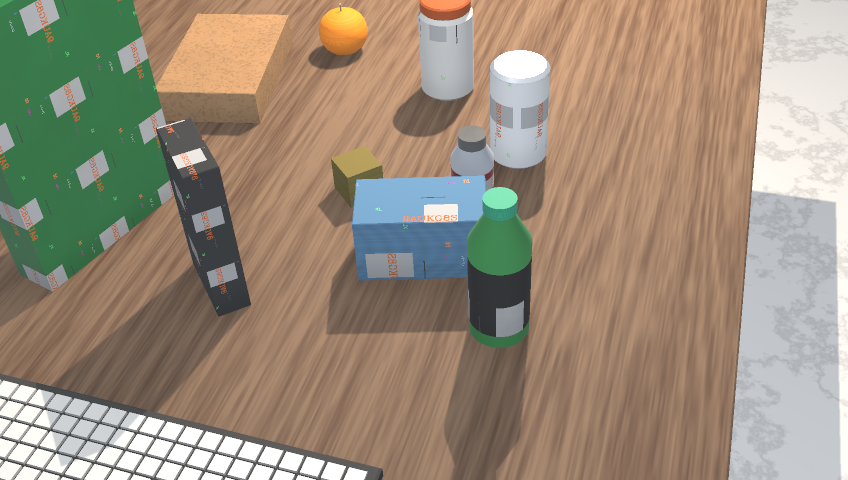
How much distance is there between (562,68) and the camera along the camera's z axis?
1.285 m

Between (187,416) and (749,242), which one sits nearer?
(187,416)

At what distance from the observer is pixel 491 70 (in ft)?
3.507

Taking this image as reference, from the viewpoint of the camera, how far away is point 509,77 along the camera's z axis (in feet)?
3.449

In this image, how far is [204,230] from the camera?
2.954 ft

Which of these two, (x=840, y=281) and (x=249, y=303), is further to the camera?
(x=840, y=281)

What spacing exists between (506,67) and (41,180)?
0.493 metres

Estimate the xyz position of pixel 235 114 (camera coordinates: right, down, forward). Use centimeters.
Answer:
(-23.4, -15.6, 121.6)

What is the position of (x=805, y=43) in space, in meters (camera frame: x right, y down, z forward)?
(0.951, -0.490, 2.437)

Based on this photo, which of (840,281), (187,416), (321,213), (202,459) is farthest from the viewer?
(840,281)

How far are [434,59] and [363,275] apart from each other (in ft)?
1.100

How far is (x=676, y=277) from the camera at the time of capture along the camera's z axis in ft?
3.231

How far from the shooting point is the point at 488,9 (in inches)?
55.60

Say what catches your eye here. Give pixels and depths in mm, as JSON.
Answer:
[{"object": "jar", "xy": [446, 48], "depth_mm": 1184}, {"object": "box", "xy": [415, 226], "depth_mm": 952}]

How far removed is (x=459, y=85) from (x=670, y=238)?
13.66 inches

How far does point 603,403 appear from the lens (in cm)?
87.0

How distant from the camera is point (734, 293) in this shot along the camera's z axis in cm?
96.4

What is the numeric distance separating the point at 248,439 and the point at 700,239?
1.667 ft
